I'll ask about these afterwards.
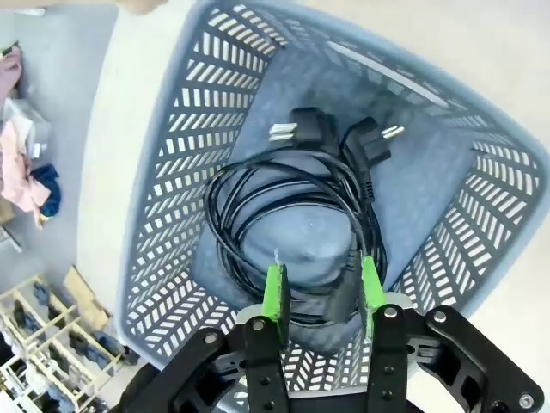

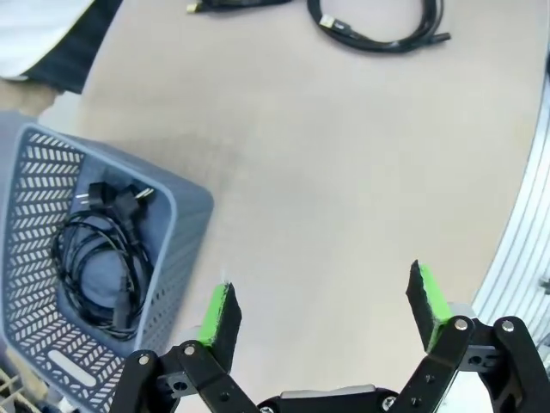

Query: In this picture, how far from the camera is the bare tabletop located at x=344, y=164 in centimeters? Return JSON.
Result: {"answer_cm": 33.4}
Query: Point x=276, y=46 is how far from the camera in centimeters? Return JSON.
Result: {"answer_cm": 32.8}
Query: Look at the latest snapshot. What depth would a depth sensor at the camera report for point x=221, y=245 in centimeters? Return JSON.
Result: {"answer_cm": 36.0}
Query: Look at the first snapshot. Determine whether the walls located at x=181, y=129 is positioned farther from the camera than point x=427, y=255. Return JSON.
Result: {"answer": false}
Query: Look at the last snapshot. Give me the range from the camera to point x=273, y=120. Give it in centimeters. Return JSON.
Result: {"answer_cm": 33.8}
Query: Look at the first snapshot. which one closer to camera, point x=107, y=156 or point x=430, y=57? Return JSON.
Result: {"answer": "point x=430, y=57"}
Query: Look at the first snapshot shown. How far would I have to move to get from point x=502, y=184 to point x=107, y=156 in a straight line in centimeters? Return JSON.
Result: {"answer_cm": 179.9}
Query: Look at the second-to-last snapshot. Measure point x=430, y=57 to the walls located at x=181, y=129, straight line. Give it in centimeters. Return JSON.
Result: {"answer_cm": 20.8}
